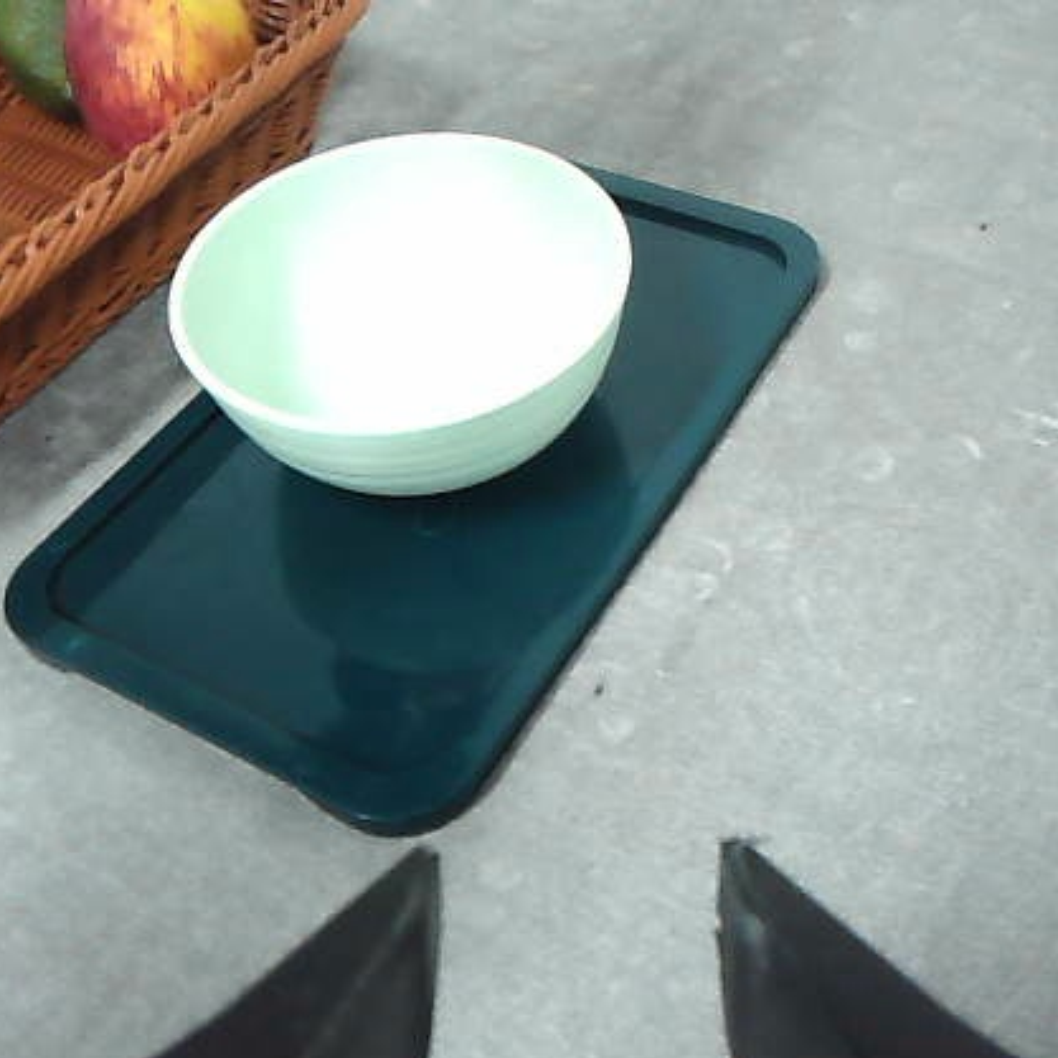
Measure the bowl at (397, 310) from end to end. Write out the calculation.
Physical span ≈ 12.7 cm
Edges: (171, 313), (620, 313)
Apparent span = 620 - 171 = 449 px
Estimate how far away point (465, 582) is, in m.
0.341
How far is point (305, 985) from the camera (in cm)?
9.2
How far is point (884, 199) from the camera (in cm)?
43.9
